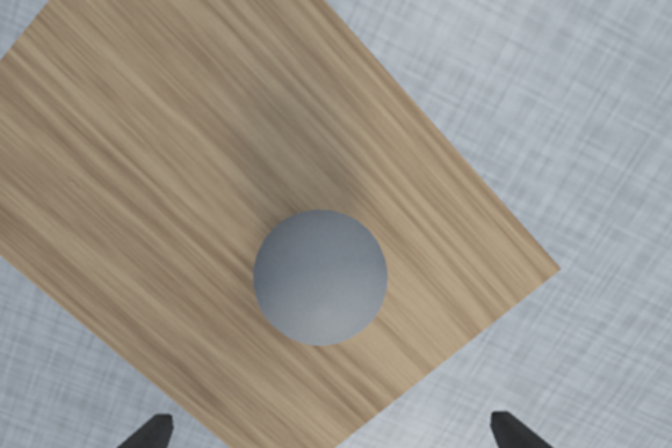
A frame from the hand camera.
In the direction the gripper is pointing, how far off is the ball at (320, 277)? 8.0cm
